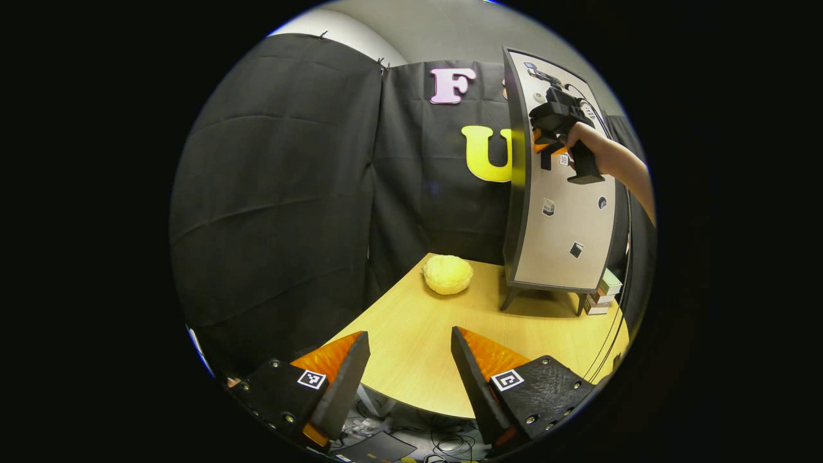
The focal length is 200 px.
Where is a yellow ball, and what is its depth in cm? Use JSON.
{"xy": [447, 271], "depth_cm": 70.4}
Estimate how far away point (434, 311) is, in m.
0.628
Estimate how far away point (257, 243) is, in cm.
65.0
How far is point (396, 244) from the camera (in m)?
1.243
